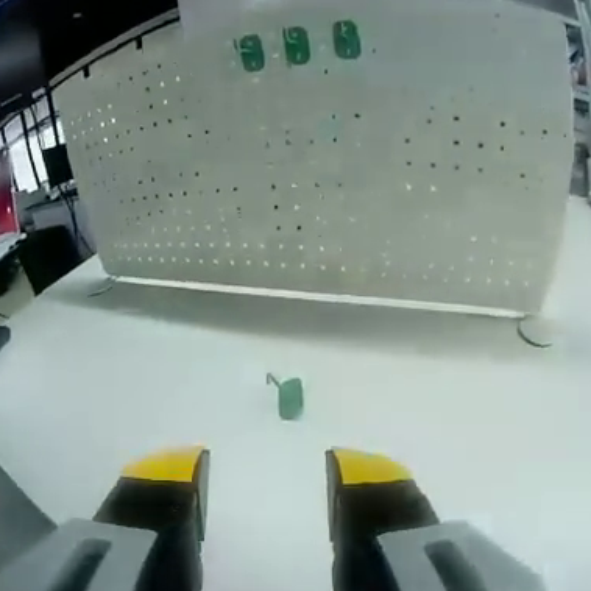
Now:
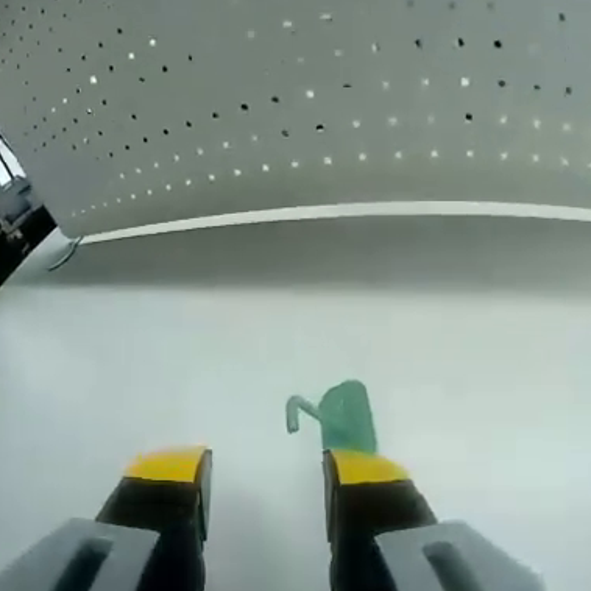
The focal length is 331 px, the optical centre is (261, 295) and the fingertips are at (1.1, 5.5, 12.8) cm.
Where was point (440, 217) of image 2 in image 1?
[380, 307]
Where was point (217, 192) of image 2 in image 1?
[223, 263]
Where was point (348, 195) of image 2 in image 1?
[314, 284]
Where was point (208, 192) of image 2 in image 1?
[217, 262]
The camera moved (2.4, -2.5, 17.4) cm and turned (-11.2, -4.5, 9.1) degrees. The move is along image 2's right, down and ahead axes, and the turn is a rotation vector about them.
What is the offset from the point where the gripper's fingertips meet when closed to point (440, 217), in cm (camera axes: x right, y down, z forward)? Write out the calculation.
Match in image 1: (380, 307)
Lens distortion: too large to triangulate
Depth ≈ 21.6 cm
Right of the camera ≈ 13.3 cm
Down from the camera ≈ -5.8 cm
From the fingertips = (right, down, depth) - fingertips = (13.3, -5.8, 21.6) - (1.1, 5.5, 12.8) = (12.2, -11.3, 8.8) cm
Is that point where the fingertips would close? no
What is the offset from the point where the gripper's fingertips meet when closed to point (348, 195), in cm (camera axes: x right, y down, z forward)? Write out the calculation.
Match in image 1: (314, 284)
Lens distortion: too large to triangulate
Depth ≈ 23.9 cm
Right of the camera ≈ 6.7 cm
Down from the camera ≈ -7.6 cm
From the fingertips = (right, down, depth) - fingertips = (6.7, -7.6, 23.9) - (1.1, 5.5, 12.8) = (5.6, -13.1, 11.1) cm
Is that point where the fingertips would close? no
